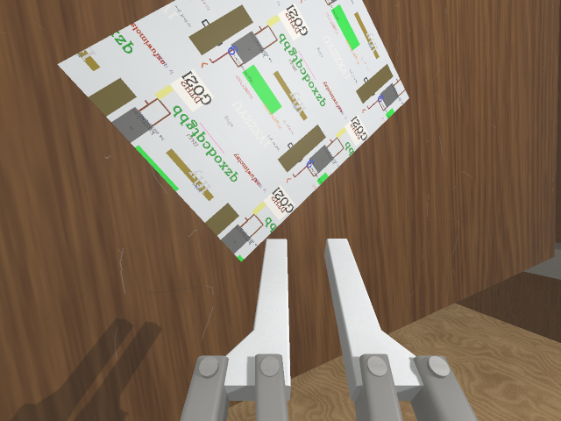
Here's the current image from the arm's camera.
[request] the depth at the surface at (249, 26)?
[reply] 24.1 cm
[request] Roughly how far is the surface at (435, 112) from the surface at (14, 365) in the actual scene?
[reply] 50.8 cm
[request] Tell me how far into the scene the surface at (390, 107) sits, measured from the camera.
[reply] 32.1 cm
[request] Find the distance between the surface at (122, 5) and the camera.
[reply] 19.9 cm
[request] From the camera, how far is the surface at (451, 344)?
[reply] 59.2 cm
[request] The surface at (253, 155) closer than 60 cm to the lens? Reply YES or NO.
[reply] YES
